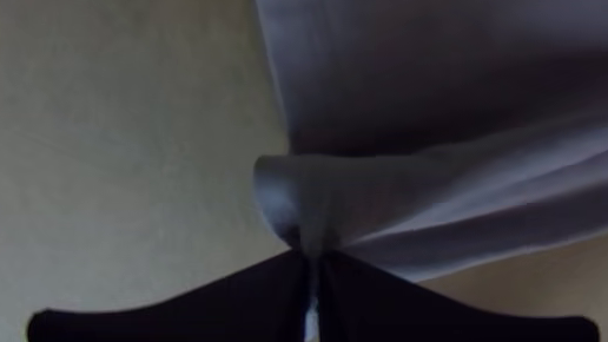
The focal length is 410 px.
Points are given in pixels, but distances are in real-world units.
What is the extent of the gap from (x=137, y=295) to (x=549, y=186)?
0.17 m

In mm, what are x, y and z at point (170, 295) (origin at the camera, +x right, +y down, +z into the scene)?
(-53, 50, 152)

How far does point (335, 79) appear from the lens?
12.0 centimetres

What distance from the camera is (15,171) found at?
12.3 cm

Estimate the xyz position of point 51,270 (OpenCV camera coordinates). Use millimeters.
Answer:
(-105, 43, 143)

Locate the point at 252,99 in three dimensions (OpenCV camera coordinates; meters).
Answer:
(-0.016, -0.022, 0.122)

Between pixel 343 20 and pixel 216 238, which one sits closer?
pixel 343 20

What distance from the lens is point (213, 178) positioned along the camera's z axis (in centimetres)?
13.2

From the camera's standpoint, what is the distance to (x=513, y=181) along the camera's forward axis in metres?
0.14

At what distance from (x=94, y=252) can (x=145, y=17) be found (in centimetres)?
9.0

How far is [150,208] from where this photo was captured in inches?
5.30

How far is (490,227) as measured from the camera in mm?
150

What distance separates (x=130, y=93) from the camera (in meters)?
0.12

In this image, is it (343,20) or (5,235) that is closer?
(343,20)

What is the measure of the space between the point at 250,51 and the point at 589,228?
0.556 ft

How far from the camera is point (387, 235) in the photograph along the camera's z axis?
0.14 metres

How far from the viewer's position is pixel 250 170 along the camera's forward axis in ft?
0.43

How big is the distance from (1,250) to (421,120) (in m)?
0.18

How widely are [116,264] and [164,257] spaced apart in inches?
0.83

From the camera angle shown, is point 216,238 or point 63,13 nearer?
point 63,13

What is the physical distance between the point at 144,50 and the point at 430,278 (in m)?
0.14
